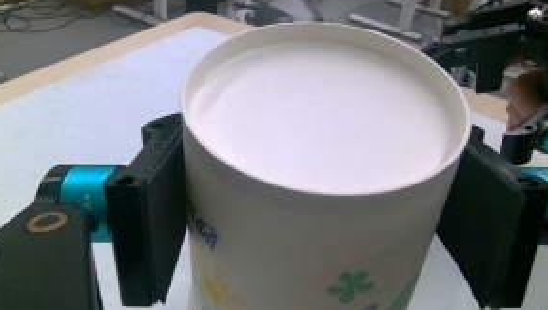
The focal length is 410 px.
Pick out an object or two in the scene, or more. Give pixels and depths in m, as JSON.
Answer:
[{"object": "cup", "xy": [324, 196], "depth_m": 0.068}]

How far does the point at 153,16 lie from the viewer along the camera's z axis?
225.0 cm

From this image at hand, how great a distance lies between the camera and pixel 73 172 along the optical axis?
82mm

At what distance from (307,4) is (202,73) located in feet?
6.922

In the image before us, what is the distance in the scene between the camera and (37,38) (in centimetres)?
197.4

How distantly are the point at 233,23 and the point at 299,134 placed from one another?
2.202 ft

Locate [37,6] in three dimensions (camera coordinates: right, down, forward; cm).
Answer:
(-138.0, -86.5, 233.4)

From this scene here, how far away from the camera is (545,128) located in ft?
0.667

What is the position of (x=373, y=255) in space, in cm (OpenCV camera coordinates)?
(1.8, 1.9, 7.7)

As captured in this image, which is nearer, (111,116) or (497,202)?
(497,202)

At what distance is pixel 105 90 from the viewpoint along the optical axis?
446 millimetres

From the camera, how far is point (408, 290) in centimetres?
9.0

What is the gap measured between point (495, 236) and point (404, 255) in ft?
0.058

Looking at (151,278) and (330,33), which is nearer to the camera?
(151,278)

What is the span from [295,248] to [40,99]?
42.6 centimetres

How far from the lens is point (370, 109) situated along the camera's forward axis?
8.7 cm

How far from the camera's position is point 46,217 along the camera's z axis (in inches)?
2.68

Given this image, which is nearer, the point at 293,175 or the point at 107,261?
the point at 293,175
